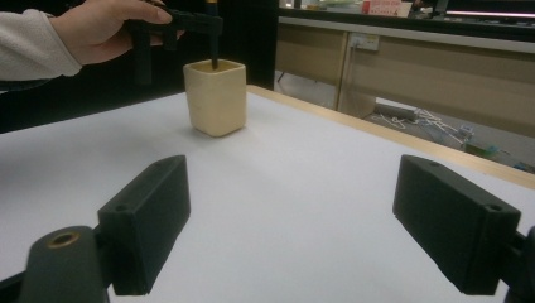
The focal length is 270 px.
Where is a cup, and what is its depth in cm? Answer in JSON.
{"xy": [216, 94], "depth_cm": 41.3}
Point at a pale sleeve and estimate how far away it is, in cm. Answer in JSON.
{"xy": [35, 57], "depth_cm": 32.0}
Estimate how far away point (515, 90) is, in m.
1.210
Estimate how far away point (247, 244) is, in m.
0.267
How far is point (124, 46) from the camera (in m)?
0.374
